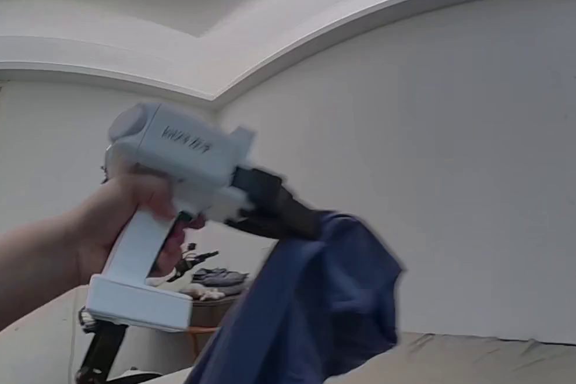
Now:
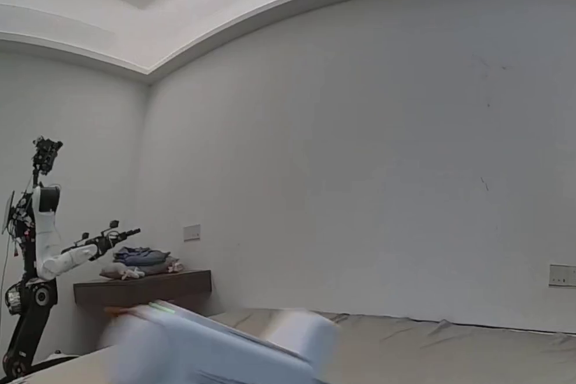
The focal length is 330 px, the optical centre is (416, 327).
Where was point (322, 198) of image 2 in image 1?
[403, 218]
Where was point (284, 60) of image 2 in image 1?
[351, 81]
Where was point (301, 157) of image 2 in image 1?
[378, 177]
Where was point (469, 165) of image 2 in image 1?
[550, 180]
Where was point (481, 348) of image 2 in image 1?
[574, 369]
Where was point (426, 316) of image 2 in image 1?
[512, 335]
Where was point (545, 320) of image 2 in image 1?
out of view
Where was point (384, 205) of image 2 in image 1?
[467, 224]
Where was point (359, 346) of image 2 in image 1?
[451, 368]
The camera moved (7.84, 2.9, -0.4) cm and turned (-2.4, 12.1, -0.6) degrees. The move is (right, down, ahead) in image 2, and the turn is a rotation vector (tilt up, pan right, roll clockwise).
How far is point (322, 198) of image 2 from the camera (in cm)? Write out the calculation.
Match in image 1: (403, 218)
Lens distortion: too large to triangulate
Depth ≈ 153.8 cm
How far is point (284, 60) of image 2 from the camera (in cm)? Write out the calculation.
Match in image 1: (351, 81)
Lens distortion: too large to triangulate
Depth ≈ 141.1 cm
